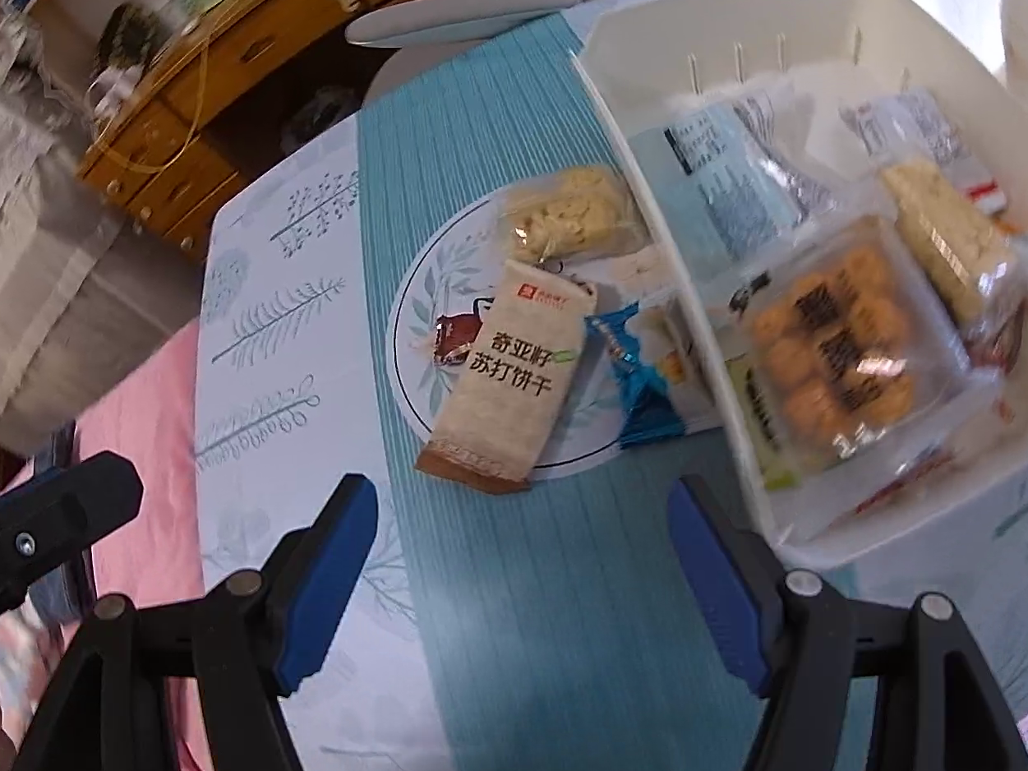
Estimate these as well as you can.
With respect to the white plastic bin seen at (647,73), the small red wrapper seen at (455,337) is positioned to the left in the frame.
Vertical direction in the photo, the small red wrapper seen at (455,337) to the yellow puffed snack: up.
the depth move for the orange biscuit pack to reach the beige cracker packet, relative to the camera, is farther
To sit at the horizontal centre of the frame, the orange biscuit pack should move left.
